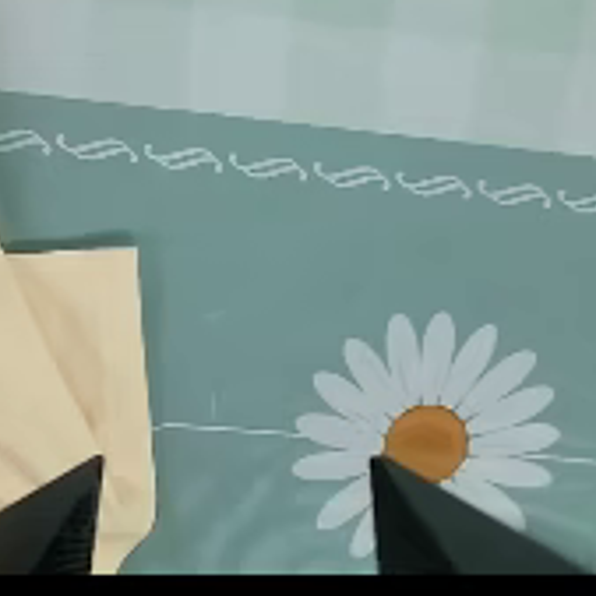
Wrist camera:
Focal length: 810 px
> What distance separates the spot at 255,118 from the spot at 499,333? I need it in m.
0.143 m or so.
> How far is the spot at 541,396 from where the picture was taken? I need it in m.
About 0.377 m from the camera.
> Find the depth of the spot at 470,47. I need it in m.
That's 0.345 m.
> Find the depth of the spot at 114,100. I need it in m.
Roughly 0.329 m from the viewpoint.
